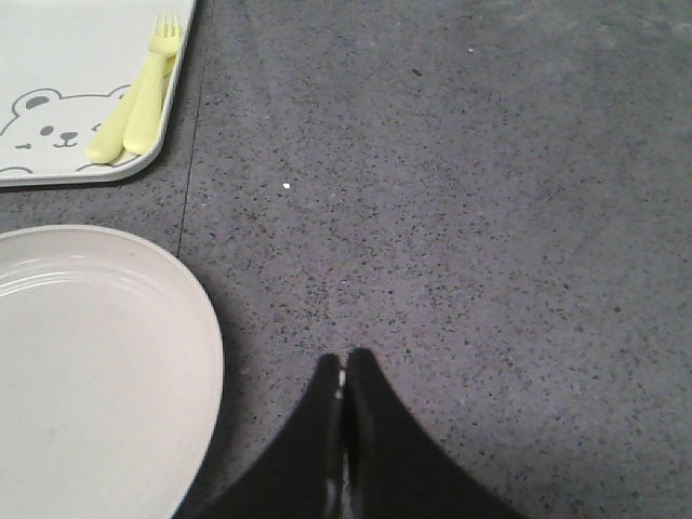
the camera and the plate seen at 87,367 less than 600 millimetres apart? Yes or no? yes
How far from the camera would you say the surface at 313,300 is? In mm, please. 292
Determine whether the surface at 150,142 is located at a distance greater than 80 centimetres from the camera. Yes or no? no
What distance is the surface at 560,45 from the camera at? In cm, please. 44
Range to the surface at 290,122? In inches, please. 15
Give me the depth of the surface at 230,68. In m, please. 0.43
